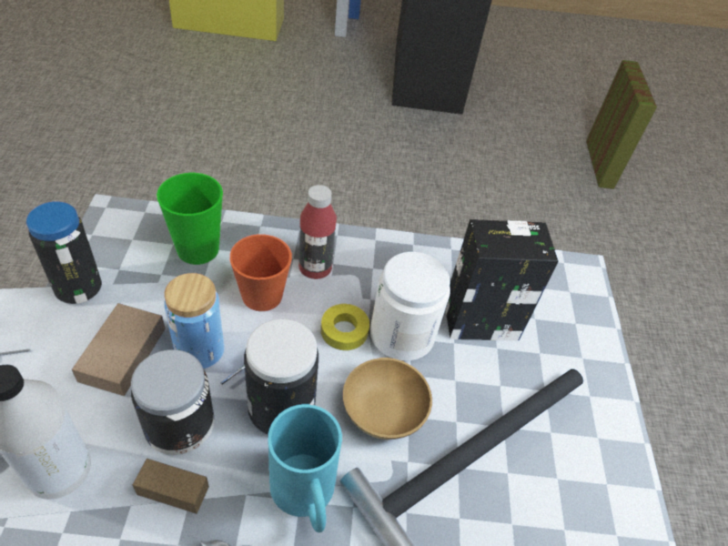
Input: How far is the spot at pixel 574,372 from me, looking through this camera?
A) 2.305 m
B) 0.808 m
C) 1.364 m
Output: B) 0.808 m
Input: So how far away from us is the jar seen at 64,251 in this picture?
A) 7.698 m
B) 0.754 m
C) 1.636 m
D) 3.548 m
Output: B) 0.754 m
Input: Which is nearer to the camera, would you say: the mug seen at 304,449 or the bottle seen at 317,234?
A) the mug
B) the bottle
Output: A) the mug
